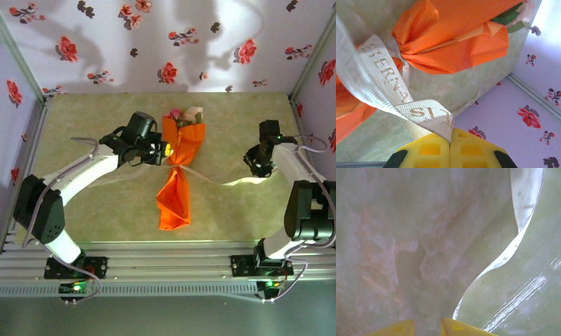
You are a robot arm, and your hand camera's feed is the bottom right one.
In the gripper's own coordinates, how far up or down is the ribbon seen at x=525, y=194 from its approach axis? Tell me briefly.
Answer:
Target offset 61 mm up.
Looking at the gripper, is the ribbon seen at x=525, y=194 off to its left or its right? Tell me briefly.
Answer:
Right, no doubt.
If we only count the gripper's forward direction, how far is the ribbon seen at x=525, y=194 from the fingertips? Tell me briefly.
Answer:
59 mm.
